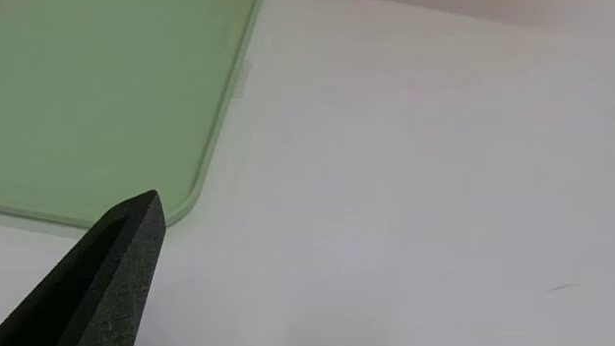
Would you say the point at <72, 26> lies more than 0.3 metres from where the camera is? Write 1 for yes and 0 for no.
1
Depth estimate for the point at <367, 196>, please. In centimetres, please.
34.9 centimetres.
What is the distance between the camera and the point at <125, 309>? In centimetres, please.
10.1 centimetres.
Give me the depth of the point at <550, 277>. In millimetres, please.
327 millimetres.
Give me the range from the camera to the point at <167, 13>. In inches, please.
16.5 inches.
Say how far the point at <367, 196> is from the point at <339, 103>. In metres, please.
0.067 metres.
